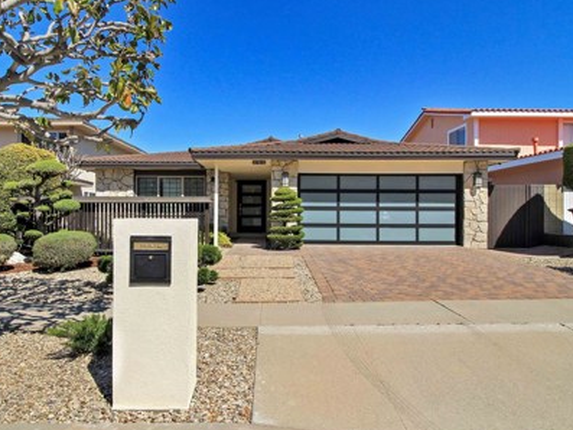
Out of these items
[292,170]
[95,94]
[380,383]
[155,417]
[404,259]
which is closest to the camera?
[155,417]

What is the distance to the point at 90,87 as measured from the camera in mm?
5618

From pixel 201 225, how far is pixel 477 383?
10.0 meters

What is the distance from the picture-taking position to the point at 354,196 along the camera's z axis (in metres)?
16.6

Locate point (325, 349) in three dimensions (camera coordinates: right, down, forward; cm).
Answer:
(42, 148, 549)

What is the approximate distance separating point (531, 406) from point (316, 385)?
176 cm

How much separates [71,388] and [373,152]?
12634mm

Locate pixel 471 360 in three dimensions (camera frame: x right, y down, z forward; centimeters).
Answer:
(189, 150, 525)

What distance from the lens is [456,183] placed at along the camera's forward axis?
1661 cm

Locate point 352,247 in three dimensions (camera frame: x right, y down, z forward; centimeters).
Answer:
(207, 103, 1596)

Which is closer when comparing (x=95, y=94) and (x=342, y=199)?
(x=95, y=94)

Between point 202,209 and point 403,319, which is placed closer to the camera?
point 403,319

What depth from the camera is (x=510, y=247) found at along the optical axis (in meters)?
16.4

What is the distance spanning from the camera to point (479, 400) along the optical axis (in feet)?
14.1

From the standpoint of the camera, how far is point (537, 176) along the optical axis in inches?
797

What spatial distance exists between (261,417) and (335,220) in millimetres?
12997

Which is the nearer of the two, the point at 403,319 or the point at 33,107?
the point at 33,107

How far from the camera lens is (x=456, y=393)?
4.45 meters

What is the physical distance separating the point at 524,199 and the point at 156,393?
15584 mm

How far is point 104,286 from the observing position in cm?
925

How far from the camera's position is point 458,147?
1618 cm

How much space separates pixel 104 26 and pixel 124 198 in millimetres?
7593

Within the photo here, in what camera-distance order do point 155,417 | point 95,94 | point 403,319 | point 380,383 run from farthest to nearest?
1. point 403,319
2. point 95,94
3. point 380,383
4. point 155,417
